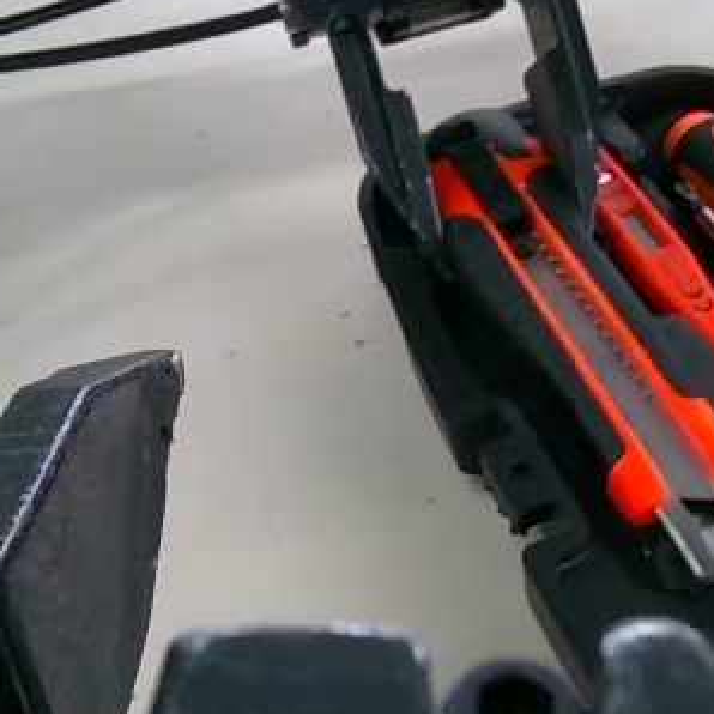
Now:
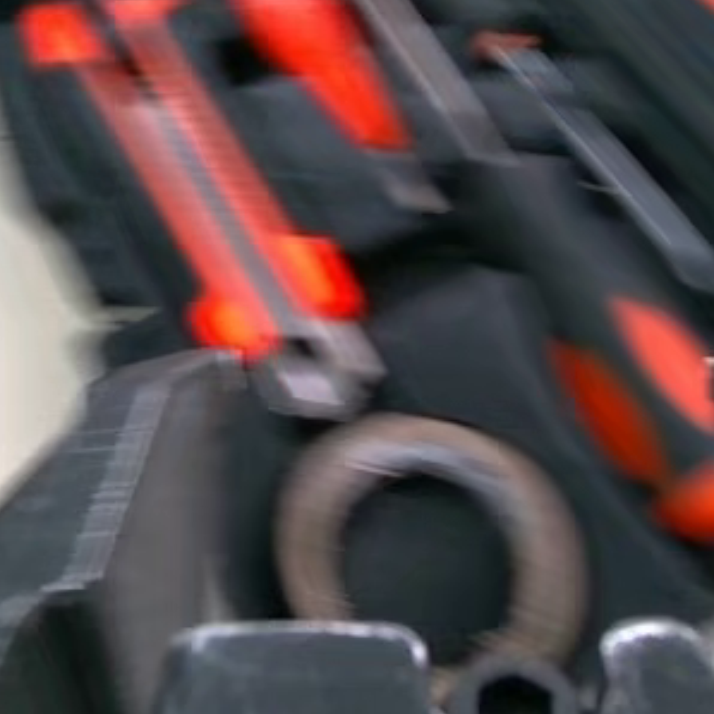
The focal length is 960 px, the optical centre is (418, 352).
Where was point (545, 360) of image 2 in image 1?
out of view
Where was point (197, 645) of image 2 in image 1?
on the gripper
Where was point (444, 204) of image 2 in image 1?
out of view
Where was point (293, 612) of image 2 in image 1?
out of view
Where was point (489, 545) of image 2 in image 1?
out of view
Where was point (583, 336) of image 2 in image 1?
out of view
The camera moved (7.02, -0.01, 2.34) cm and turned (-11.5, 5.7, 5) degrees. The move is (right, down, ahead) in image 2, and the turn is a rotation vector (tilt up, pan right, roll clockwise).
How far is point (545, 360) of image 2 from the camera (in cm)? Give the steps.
Same point in image 1: out of view, so can't triangulate
Depth by eye ≈ 19.8 cm
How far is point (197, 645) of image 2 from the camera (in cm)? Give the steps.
Same point in image 1: it moves with the camera, so can't triangulate
Depth by eye ≈ 5.7 cm
